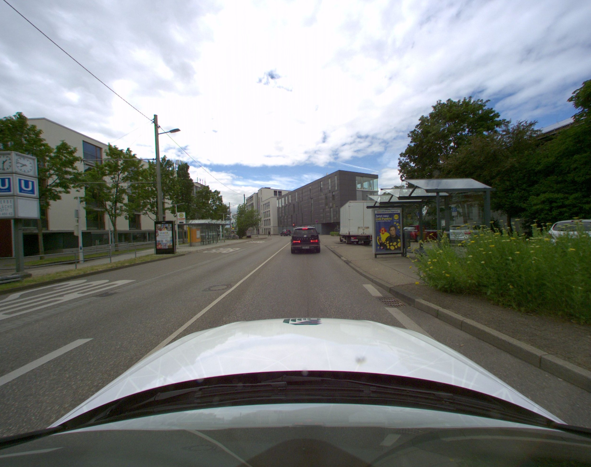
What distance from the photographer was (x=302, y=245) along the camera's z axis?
14.0 m

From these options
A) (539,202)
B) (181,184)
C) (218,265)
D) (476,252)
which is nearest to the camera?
(476,252)

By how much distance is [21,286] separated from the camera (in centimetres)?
725

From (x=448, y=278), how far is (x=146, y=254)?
18911mm

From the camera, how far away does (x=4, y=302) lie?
5990mm

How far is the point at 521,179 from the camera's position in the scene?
1375 cm

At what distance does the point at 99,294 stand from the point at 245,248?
1555cm

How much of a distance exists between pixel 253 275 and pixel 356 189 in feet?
146

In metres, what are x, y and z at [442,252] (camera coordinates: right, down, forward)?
(3.23, 0.41, 5.01)

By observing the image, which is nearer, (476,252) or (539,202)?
(476,252)

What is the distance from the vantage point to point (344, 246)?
17.8 metres

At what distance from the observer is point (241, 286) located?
256 inches

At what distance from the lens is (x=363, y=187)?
1963 inches

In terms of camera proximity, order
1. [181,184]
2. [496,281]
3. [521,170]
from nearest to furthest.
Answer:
[496,281], [521,170], [181,184]

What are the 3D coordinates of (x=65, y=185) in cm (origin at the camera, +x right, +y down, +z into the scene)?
(-1692, -348, 1714)

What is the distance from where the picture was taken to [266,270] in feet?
29.2

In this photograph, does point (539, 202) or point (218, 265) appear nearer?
point (218, 265)

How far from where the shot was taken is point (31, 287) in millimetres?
7395

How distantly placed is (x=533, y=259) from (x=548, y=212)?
13.2 m

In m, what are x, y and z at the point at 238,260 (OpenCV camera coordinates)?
(-3.10, 1.46, 12.56)

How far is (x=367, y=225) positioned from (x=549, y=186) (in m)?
10.1

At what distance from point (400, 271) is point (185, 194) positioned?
35595 mm

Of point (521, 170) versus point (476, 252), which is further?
point (521, 170)
